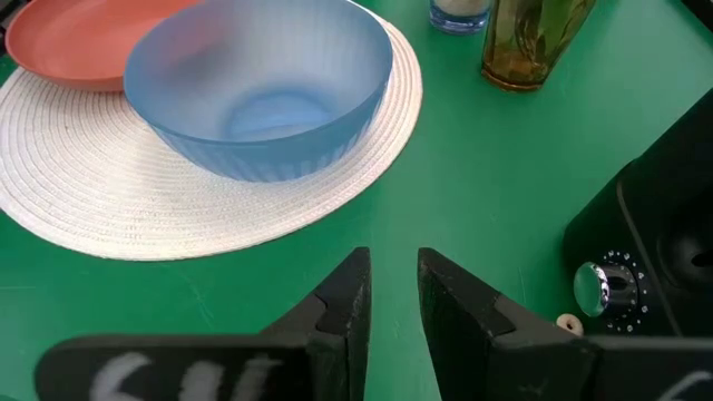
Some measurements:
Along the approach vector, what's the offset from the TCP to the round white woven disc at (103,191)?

Roughly 0.146 meters

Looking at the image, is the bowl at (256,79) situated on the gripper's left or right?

Left

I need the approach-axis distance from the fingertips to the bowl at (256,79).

Roughly 0.235 meters

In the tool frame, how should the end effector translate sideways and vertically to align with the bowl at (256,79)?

0.100 meters left, 0.046 meters up

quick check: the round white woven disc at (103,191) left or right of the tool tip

Left

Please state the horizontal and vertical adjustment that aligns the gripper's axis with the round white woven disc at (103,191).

0.194 meters left, 0.027 meters down

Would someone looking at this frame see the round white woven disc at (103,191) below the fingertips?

No

